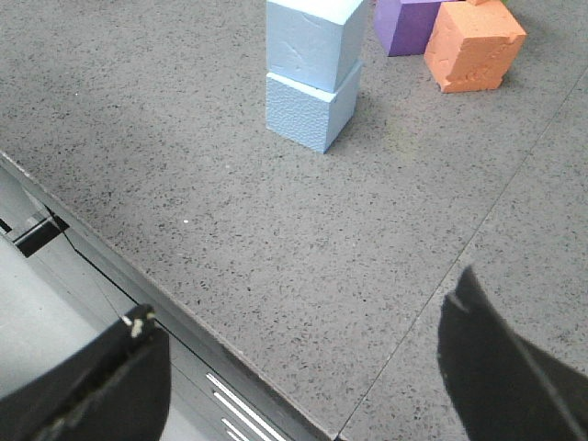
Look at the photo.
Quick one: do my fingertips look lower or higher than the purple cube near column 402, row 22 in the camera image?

Lower.

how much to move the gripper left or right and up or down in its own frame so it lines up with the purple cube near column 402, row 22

Right by 10.5 centimetres, up by 8.6 centimetres.

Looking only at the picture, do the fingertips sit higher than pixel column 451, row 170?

No.

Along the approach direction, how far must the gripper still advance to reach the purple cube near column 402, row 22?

About 39.2 centimetres.

